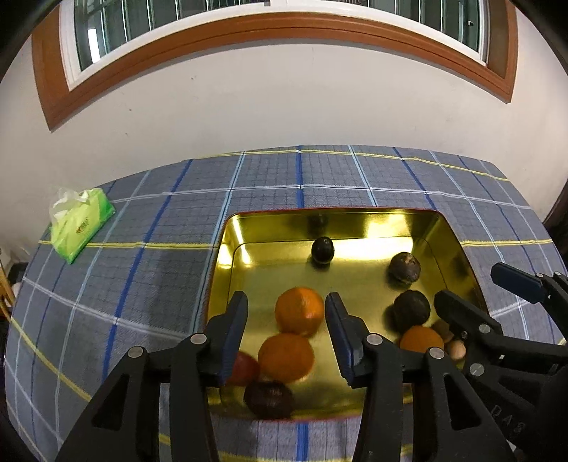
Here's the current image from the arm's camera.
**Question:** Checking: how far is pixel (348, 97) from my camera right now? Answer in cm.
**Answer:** 42.0

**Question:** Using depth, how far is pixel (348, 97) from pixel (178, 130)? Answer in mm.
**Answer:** 425

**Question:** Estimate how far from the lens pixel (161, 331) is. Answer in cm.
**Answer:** 18.1

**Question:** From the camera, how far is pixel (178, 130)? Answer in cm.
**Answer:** 45.6

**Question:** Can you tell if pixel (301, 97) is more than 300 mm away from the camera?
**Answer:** yep

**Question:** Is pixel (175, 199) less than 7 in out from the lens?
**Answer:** nope

